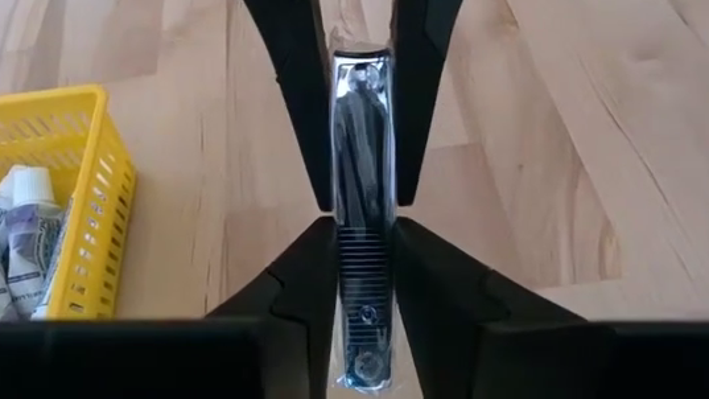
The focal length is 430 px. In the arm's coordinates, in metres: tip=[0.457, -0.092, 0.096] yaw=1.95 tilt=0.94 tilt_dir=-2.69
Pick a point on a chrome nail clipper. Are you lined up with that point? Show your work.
Chrome nail clipper: pixel (361, 149)
Going straight down, the gripper lands at: (366, 239)
Error right in the picture ≈ 0.000 m
Error up in the picture ≈ 0.014 m
Picture right, in the arm's axes = (cos(yaw), sin(yaw)) = (cos(1.95), sin(1.95)) = (-0.370, 0.929)
Picture up, in the arm's axes = (-sin(yaw), cos(yaw)) = (-0.929, -0.370)
Move = error right · picture right + error up · picture up = 0.000 · (-0.370, 0.929) + 0.014 · (-0.929, -0.370) = (-0.013, -0.005) m
Target = tip + move = (0.457, -0.092) + (-0.013, -0.005) = (0.444, -0.097) m
Distance to move = √((-0.013)² + (-0.005)²) = 0.014 m
Lined up (within 0.02 m)? 0.014 < 0.02, so yes
